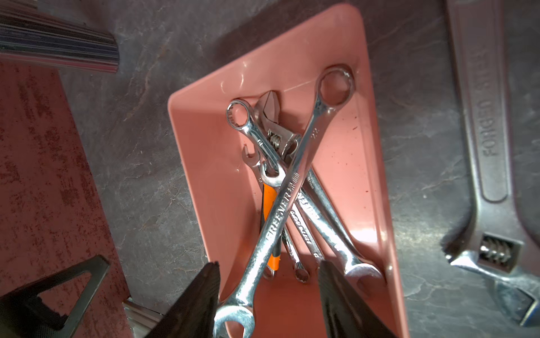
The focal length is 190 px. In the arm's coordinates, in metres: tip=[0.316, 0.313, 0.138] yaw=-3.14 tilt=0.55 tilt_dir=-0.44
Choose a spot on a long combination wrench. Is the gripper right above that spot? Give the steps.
Long combination wrench: pixel (291, 187)
Where the gripper would land: (324, 192)
Gap right in the picture ~ -0.023 m
Gap up in the picture ~ 0.013 m
Picture right, in the arm's axes = (cos(yaw), sin(yaw)) = (cos(-3.14), sin(-3.14)) = (-1.000, -0.002)
Picture up, in the arm's axes = (-sin(yaw), cos(yaw)) = (0.002, -1.000)
Move = gap right * picture right + gap up * picture up = -0.023 * (-1.000, -0.002) + 0.013 * (0.002, -1.000) = (0.023, -0.013) m
New position = tip + move = (0.316, 0.313) + (0.023, -0.013) = (0.339, 0.300) m
Length of the move = sqrt(0.023**2 + (-0.013)**2) = 0.026 m
Lined up (within 0.02 m)? 0.026 >= 0.02, so no
